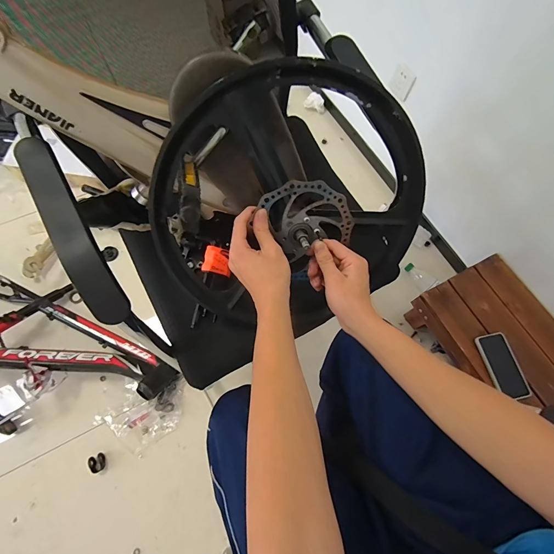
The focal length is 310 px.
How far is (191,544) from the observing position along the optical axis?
809 millimetres

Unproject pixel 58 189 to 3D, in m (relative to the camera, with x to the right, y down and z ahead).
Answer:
(-0.285, -0.114, 0.405)

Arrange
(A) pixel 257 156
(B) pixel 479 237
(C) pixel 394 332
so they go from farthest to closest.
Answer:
(B) pixel 479 237 > (A) pixel 257 156 > (C) pixel 394 332

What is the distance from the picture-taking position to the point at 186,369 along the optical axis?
1.921 feet

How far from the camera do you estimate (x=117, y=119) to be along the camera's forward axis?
0.418 metres

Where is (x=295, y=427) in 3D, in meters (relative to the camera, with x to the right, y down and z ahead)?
(0.017, 0.135, 0.277)

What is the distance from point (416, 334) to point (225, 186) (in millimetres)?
826

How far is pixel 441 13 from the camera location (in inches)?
28.61

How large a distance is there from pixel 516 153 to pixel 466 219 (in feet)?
0.836

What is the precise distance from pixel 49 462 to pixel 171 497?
357 mm

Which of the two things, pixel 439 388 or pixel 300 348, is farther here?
pixel 300 348

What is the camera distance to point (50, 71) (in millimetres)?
364

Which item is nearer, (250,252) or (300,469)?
(300,469)

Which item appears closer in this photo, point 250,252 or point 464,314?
point 250,252

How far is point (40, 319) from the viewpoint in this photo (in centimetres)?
104.8

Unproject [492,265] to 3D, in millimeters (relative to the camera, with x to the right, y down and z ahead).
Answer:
(623, -34, 895)

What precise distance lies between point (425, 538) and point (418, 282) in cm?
80.8

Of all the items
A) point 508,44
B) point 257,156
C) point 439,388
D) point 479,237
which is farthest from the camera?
point 479,237

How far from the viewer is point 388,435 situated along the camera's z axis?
0.434 meters

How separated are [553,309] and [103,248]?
1453 mm

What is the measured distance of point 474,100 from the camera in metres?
0.799

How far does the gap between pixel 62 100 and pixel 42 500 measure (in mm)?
1009

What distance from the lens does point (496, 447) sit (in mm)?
303
